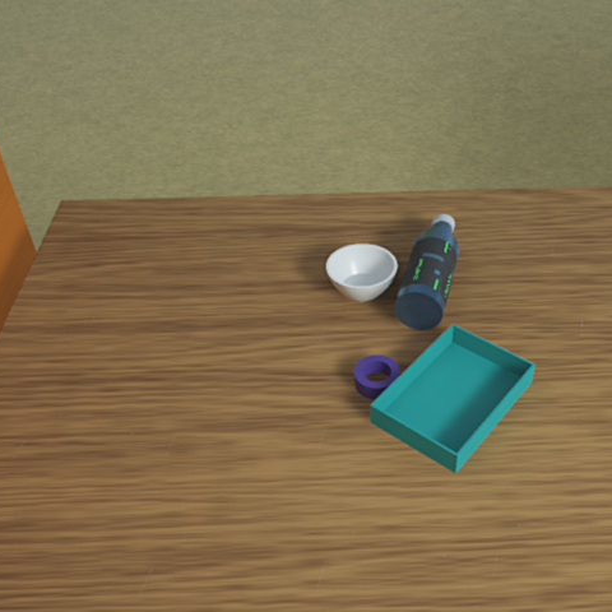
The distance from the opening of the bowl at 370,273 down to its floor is 3.3 centimeters.
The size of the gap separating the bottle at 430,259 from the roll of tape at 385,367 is 7.1 centimeters.
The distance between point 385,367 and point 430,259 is 15.5 centimeters.
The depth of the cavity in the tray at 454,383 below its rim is 2.6 centimeters.
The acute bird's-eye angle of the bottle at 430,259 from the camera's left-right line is 73 deg.
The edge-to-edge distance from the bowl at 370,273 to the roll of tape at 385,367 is 9.7 centimeters.
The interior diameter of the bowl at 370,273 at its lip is 8.2 centimeters.
